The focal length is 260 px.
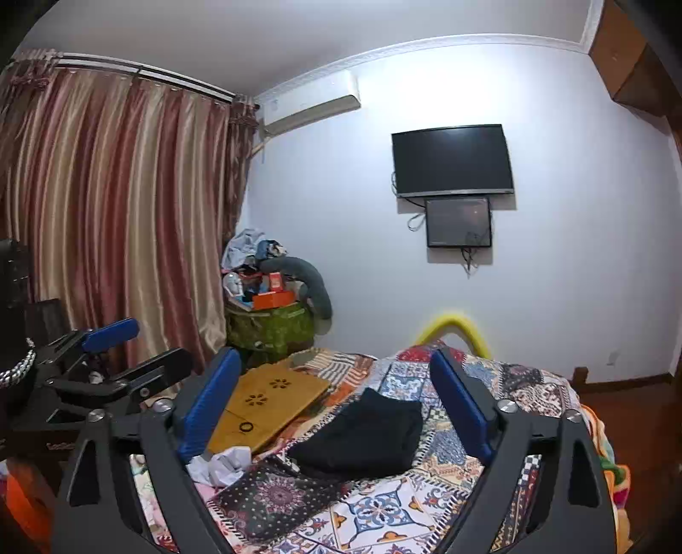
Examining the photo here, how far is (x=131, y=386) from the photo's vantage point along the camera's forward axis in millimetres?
90

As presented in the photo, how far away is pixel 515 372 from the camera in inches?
26.65

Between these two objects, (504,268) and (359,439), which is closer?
(359,439)

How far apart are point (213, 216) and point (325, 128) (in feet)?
3.602

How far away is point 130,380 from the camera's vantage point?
9.3 centimetres

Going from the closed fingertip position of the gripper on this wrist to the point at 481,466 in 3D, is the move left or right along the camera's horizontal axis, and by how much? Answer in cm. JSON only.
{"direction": "right", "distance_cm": 29.5}

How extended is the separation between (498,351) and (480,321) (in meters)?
0.241

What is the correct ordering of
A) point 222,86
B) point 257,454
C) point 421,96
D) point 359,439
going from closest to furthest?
point 359,439, point 257,454, point 421,96, point 222,86

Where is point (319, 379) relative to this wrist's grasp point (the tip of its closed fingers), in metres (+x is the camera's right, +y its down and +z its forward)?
(-0.055, 0.333, 0.846)

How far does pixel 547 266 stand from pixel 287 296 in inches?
66.45

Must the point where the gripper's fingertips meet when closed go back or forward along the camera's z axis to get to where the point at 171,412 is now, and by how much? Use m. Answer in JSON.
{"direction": "back", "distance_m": 0.056}

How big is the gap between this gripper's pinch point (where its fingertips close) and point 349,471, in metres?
0.468

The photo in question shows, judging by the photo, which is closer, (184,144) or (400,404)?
(400,404)

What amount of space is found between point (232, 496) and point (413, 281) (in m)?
1.510

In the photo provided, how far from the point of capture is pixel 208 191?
180.3 centimetres

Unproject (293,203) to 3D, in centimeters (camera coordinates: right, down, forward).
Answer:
(-31.6, -63.4, 200.4)

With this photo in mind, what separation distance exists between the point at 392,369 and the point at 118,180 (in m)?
1.814

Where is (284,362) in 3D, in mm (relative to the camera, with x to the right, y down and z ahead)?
(-239, 395, 1258)

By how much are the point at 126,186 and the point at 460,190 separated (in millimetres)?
2041

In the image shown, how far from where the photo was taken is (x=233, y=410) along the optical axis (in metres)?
0.744

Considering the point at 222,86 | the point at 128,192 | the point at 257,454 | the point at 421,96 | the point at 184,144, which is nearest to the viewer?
the point at 257,454

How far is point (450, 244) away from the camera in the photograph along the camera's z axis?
1.412 meters

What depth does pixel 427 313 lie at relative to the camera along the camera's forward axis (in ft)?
5.261

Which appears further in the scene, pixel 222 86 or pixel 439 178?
pixel 222 86

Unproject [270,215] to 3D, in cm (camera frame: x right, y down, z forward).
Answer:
(-52.9, -56.7, 212.7)

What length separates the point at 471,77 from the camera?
1168 millimetres

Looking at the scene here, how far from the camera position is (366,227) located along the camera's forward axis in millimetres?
1735
